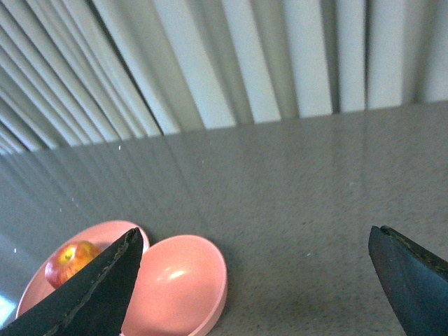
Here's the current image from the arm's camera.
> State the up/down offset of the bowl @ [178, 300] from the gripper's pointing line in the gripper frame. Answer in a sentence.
Seen from the wrist camera, the bowl @ [178, 300] sits off the gripper axis vertically, at 250 mm down.
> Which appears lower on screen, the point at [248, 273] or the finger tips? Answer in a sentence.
The point at [248, 273] is lower in the frame.
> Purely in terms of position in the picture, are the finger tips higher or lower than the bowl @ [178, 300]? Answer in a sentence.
In the picture, the finger tips appear higher than the bowl @ [178, 300].
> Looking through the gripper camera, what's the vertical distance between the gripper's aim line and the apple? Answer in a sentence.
Relative to where the jaws point in the wrist view, the apple is 224 mm down.
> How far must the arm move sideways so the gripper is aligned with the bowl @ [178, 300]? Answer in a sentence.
Measured sideways from the fingers, the position of the bowl @ [178, 300] is 67 mm left.
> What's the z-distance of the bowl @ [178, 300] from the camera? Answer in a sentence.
The bowl @ [178, 300] has a depth from the camera of 354 mm.
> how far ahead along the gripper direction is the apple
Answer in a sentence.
The approach depth from the fingertips to the apple is about 197 mm.
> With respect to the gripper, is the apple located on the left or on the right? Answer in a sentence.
Relative to the end effector, the apple falls on the left.
